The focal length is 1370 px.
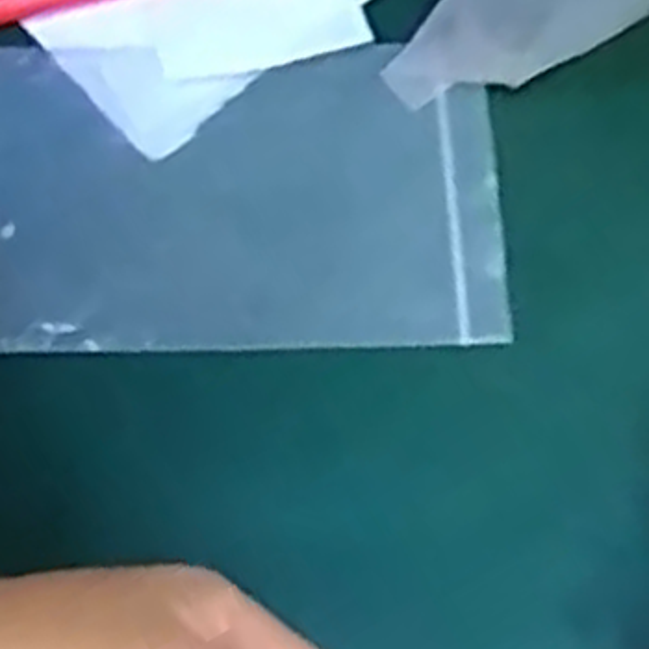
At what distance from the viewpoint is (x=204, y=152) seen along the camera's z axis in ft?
1.123

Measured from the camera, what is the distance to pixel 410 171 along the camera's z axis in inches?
13.64

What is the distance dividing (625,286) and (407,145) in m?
0.064

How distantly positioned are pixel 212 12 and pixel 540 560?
0.158 metres

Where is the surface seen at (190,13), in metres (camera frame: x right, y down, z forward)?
(-0.034, -0.078, 0.352)

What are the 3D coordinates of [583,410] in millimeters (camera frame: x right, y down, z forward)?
(61, 21, 332)

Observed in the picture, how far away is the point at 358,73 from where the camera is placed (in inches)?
13.83

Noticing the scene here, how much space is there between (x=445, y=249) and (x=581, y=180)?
42mm

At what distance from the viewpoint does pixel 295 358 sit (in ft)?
1.073

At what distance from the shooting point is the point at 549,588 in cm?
31.4

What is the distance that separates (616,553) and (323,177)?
0.115m

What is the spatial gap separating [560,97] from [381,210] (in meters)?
0.059

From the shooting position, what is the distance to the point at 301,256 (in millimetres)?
336

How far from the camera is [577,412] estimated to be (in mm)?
331

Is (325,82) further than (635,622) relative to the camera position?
Yes

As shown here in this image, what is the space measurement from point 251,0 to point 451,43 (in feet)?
0.169

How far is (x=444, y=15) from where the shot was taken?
1.153ft

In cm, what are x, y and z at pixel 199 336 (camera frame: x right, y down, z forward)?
(-3.0, 0.3, 32.7)

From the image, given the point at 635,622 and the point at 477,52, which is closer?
the point at 635,622

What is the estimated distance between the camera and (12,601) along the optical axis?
24.0 cm
